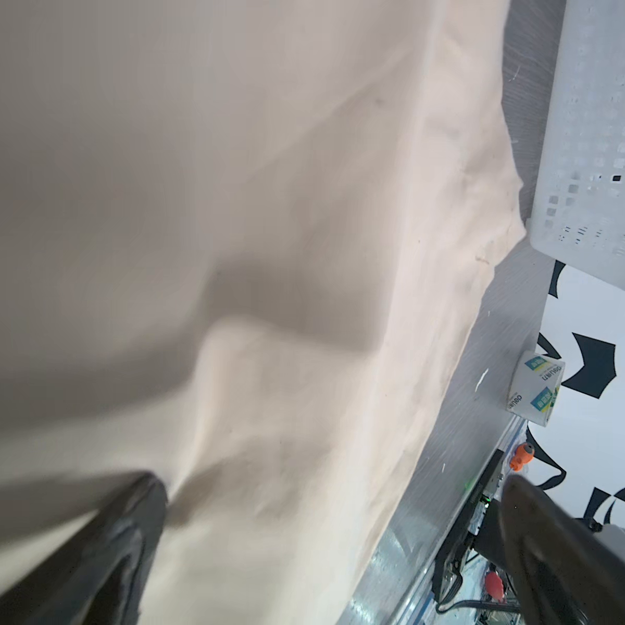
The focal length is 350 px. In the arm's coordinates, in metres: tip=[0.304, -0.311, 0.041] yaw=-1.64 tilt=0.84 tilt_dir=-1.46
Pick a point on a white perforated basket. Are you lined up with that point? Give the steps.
White perforated basket: pixel (624, 136)
Spot straight below the gripper: (244, 439)
Gap right in the picture ≈ 0.287 m
Gap up in the picture ≈ 0.101 m
Picture right, in the arm's axes = (cos(yaw), sin(yaw)) = (cos(-1.64), sin(-1.64)) = (-0.069, -0.998)
Picture up, in the arm's axes = (-sin(yaw), cos(yaw)) = (0.998, -0.069)
Move = gap right * picture right + gap up * picture up = 0.287 * (-0.069, -0.998) + 0.101 * (0.998, -0.069) = (0.081, -0.293) m
Goal = tip + move = (0.304, -0.311) + (0.081, -0.293) = (0.385, -0.604) m
Distance to move = sqrt(0.081^2 + (-0.293)^2) = 0.304 m
Lined up (within 0.02 m)? 0.304 >= 0.02, so no
